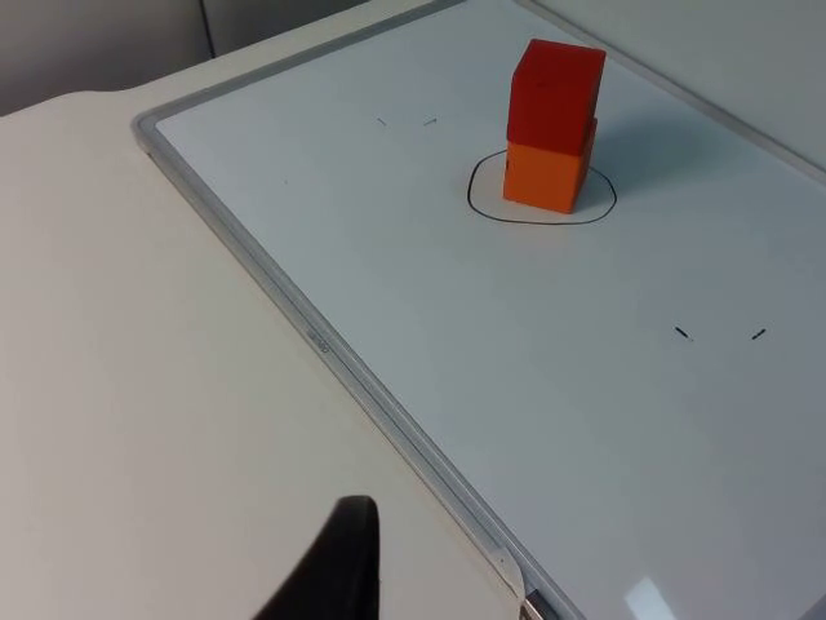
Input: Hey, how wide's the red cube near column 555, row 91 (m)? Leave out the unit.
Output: 0.053
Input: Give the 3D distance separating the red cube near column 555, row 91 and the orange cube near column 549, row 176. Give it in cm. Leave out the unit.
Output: 6.4
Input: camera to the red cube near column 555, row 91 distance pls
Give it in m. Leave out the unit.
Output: 0.499
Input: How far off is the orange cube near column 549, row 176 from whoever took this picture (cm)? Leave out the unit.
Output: 54.5
